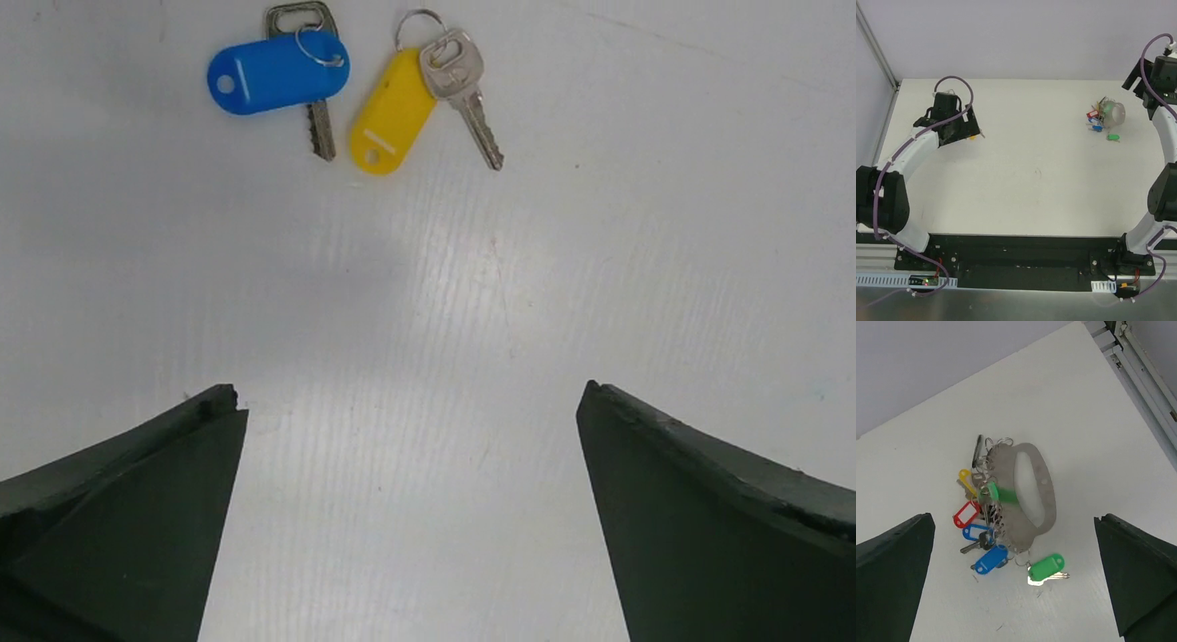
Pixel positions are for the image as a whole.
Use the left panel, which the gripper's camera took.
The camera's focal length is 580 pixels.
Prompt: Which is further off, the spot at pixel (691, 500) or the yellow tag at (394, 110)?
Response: The yellow tag at (394, 110).

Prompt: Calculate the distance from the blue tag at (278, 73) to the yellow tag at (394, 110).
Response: About 1.8 inches.

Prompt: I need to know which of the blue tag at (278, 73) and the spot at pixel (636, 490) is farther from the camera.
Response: The blue tag at (278, 73).

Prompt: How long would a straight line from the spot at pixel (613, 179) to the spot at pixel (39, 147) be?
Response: About 8.8 inches.

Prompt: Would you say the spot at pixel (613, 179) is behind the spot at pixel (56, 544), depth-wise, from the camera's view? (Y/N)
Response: Y.

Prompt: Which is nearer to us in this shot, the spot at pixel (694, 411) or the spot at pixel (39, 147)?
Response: The spot at pixel (39, 147).

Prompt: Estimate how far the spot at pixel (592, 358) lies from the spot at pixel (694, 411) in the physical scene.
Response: About 2.8 inches.

